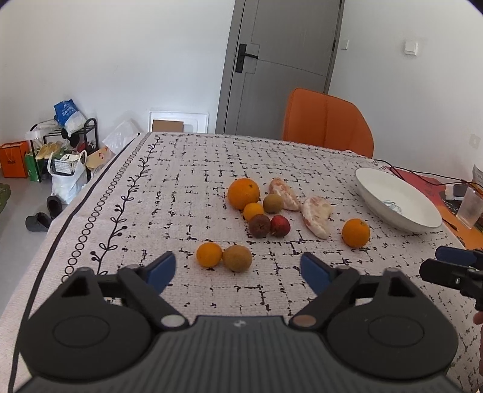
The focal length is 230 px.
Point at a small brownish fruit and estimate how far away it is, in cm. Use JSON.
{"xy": [272, 202], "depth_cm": 29.0}
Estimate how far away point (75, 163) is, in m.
1.23
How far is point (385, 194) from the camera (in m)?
0.40
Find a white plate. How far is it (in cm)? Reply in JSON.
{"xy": [395, 201], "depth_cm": 38.9}
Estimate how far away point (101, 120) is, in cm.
149.9
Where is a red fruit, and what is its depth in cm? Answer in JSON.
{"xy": [279, 224], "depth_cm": 25.1}
